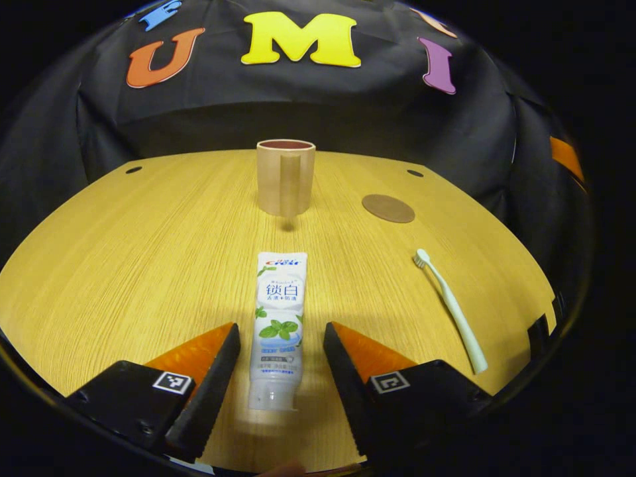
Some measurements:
Q1. Work out how far the spot at pixel column 373, row 324 is from the tan cup near column 285, row 176. A rough figure will do. Use a full sentence.
A1. The distance from the spot at pixel column 373, row 324 to the tan cup near column 285, row 176 is 19 cm.

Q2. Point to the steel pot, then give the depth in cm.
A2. This photo doesn't show any steel pot.

Q3. Locate the pale green toothbrush and estimate the distance from the camera (cm).
A3. column 453, row 307, 18 cm

Q4. Is there a white toothpaste tube in view? Write 1 for yes and 0 for no.
A4. 1

